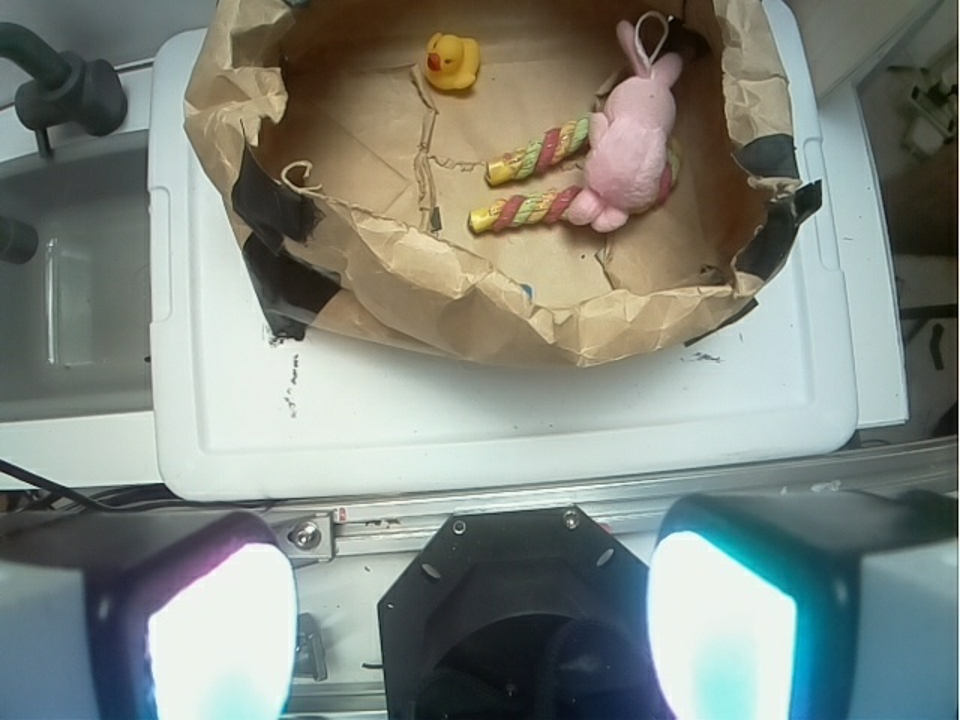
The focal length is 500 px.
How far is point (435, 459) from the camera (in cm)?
28.7
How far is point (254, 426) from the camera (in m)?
0.293
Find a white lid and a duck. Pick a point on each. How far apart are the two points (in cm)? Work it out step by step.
White lid: pixel (497, 405), depth ≈ 28.8 cm
Duck: pixel (450, 63), depth ≈ 29.1 cm
Gap across the image ≈ 20.7 cm
Depth gap = 29.1 - 28.8 = 0.3 cm
Straight-line distance = sqrt(gap across the image^2 + depth gap^2) = sqrt(20.7^2 + 0.3^2) = 20.7 cm
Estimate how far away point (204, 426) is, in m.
0.294
